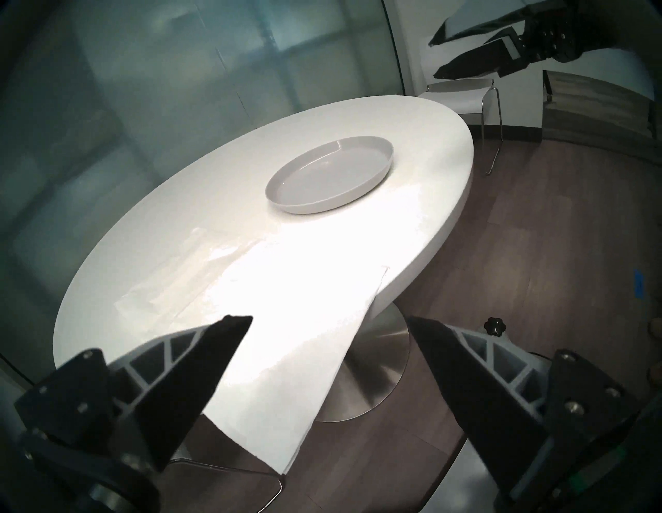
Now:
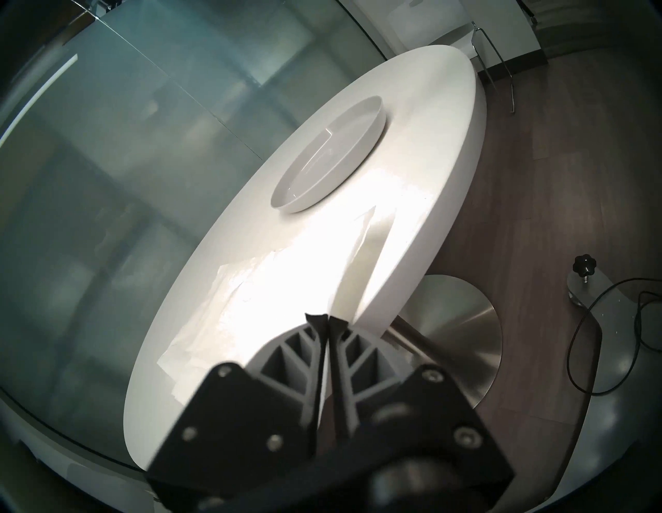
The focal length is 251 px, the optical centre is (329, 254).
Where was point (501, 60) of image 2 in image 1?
[500, 123]
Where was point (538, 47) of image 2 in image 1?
[539, 125]
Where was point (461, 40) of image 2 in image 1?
[473, 91]
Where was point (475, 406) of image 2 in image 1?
[367, 411]
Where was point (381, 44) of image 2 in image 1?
[403, 61]
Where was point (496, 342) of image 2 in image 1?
[401, 362]
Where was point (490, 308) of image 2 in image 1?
[405, 332]
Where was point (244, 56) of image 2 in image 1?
[275, 16]
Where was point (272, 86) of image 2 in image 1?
[289, 56]
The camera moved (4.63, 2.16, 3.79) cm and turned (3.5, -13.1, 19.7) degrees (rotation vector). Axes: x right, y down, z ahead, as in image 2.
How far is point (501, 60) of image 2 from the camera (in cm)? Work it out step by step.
In image 1: (500, 123)
Lens distortion: too large to triangulate
Depth by eye ≈ 130.7 cm
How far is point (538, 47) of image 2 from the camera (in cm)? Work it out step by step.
In image 1: (539, 125)
Lens distortion: too large to triangulate
Depth by eye ≈ 115.8 cm
